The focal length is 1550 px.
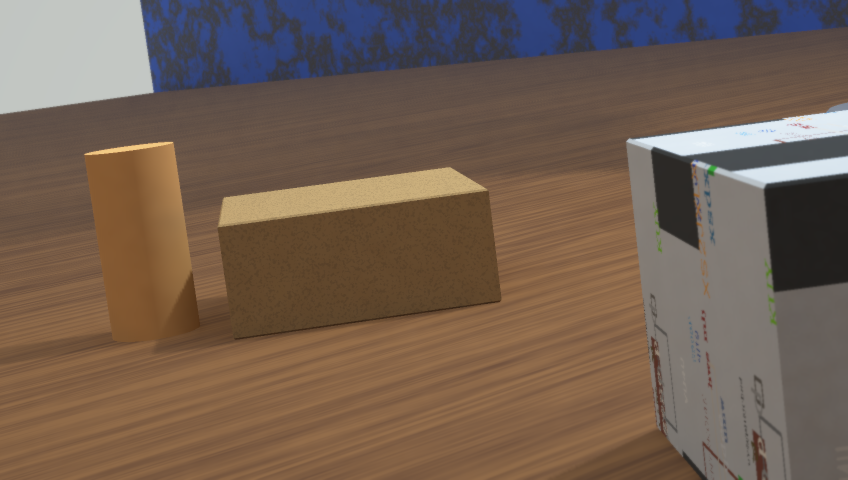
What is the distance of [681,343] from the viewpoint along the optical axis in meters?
0.363

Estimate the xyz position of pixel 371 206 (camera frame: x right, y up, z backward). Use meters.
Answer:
(-0.021, 0.013, -0.610)

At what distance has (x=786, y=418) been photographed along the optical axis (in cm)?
27.9

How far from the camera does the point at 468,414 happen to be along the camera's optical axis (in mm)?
450

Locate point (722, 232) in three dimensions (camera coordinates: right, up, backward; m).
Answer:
(0.059, 0.001, -0.308)

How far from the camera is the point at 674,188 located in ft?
1.142

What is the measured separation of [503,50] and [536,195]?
128.25 inches

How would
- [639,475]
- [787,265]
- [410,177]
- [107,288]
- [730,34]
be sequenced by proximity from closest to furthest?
[787,265] → [639,475] → [107,288] → [410,177] → [730,34]

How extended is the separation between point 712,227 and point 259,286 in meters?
0.319

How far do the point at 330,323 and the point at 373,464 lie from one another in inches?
8.15

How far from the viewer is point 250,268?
0.608 metres

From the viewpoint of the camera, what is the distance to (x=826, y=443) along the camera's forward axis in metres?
0.280

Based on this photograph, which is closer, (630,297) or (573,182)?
(630,297)

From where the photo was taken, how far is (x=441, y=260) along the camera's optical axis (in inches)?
24.25

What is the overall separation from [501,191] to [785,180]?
0.742 metres

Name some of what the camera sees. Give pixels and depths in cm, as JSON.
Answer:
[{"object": "cylinder", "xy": [142, 241], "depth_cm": 62.9}]

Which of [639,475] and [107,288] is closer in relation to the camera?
[639,475]

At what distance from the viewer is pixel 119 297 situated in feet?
2.083
